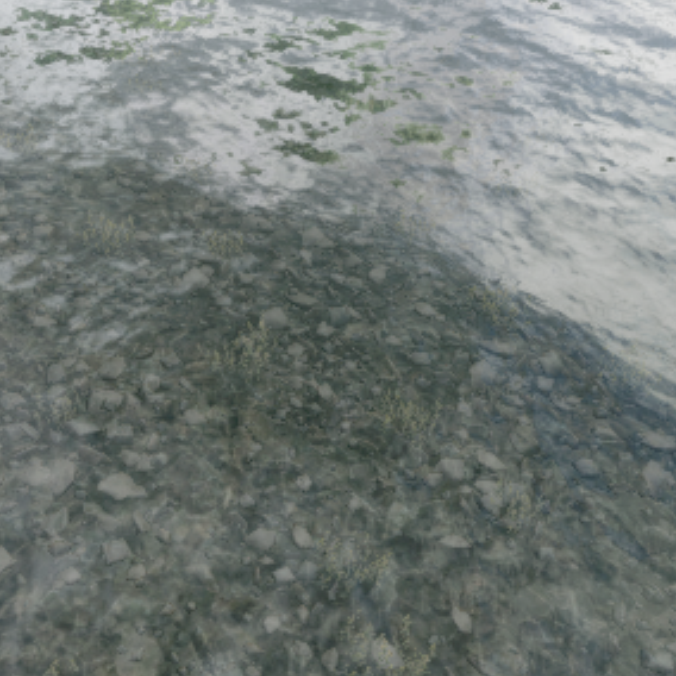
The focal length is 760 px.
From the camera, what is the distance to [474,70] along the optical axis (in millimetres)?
10098

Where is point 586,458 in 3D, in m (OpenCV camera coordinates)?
(1.55, 0.79, 5.11)

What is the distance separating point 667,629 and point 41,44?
30.0 feet

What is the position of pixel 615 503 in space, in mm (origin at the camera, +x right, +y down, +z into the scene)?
(1662, 1035, 4900)

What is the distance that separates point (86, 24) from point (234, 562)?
335 inches

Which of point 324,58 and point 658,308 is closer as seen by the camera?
point 658,308

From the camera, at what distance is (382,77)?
9715 mm

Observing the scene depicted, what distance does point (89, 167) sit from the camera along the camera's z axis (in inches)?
285

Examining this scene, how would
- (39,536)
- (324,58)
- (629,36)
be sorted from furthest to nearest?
1. (629,36)
2. (324,58)
3. (39,536)

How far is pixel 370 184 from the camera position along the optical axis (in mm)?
7643

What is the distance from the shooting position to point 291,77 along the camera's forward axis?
9438 millimetres

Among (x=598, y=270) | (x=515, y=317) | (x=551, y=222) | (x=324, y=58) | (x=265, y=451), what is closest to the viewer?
(x=265, y=451)

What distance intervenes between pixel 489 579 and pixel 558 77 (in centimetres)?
759

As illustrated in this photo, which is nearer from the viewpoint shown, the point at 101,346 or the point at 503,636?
the point at 503,636

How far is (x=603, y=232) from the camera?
7400 millimetres

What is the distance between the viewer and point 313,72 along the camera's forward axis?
9.62 meters

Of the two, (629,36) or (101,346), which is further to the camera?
(629,36)

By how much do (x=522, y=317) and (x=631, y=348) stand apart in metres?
0.81

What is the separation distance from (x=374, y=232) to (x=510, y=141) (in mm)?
2517

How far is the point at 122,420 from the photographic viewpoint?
15.6 feet

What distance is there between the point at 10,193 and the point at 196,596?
4469 mm

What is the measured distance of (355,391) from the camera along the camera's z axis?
5.33 m

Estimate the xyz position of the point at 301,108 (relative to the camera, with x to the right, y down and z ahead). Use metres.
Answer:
(-0.48, -2.56, 8.81)
